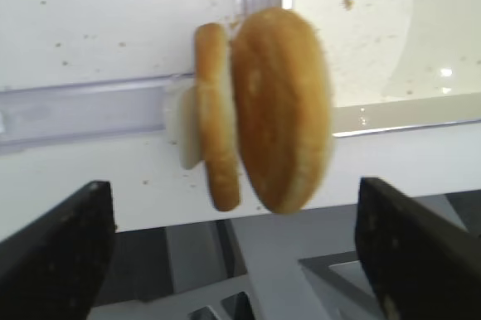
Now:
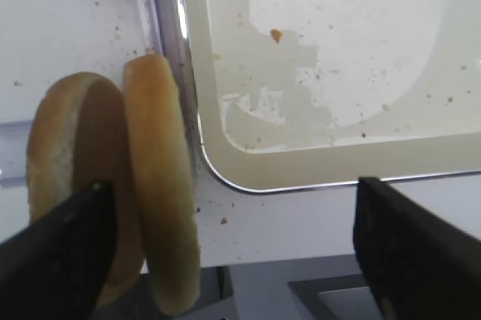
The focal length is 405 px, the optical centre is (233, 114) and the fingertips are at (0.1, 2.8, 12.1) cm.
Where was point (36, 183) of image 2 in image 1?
[208, 95]
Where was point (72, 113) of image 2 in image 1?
[226, 48]
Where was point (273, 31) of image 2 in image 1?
[345, 0]
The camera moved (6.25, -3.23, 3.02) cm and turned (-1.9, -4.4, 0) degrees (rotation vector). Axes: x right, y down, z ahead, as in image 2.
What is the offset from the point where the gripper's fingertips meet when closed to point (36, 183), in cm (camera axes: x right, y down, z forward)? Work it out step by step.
Match in image 1: (208, 95)
Lens distortion: small
Corrected for the turn = (208, 95) rotated by (1.9, 4.4, 0) degrees = (239, 82)
Shift in x = 239 - 36 = 203 px
Pixels from centre = 239 - 233 = 6 px
Depth = (focal length * move right - pixels from centre * move ahead) / shift = (405 * 6.25 - 6 * 3.02) / 203 = (2531.25 - 18.12) / 203 = 2513.13 / 203 = 12.4 cm
Right of the camera = (x - centre x) * depth / focal length = (36 - 233) * 12.4 / 405 = -6.0 cm
Down from the camera = (y - centre y) * depth / focal length = (183 - 114) * 12.4 / 405 = 2.1 cm
Offset = (right, down, depth) - fingertips = (-6.0, 2.1, 12.4) - (0.1, 2.8, 12.1) = (-6.1, -0.7, 0.3) cm
Between the fingers? no
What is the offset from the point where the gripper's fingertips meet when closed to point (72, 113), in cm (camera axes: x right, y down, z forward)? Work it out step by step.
Match in image 1: (226, 48)
Lens distortion: small
Corrected for the turn = (226, 48) rotated by (1.9, 4.4, 0) degrees = (257, 34)
Shift in x = 257 - 72 = 185 px
Pixels from centre = 257 - 233 = 24 px
Depth = (focal length * move right - pixels from centre * move ahead) / shift = (405 * 6.25 - 24 * 3.02) / 185 = (2531.25 - 72.48) / 185 = 2458.77 / 185 = 13.3 cm
Right of the camera = (x - centre x) * depth / focal length = (72 - 233) * 13.3 / 405 = -5.3 cm
Down from the camera = (y - centre y) * depth / focal length = (113 - 114) * 13.3 / 405 = 0.0 cm
Offset = (right, down, depth) - fingertips = (-5.3, 0.0, 13.3) - (0.1, 2.8, 12.1) = (-5.4, -2.8, 1.2) cm
Between the fingers? no
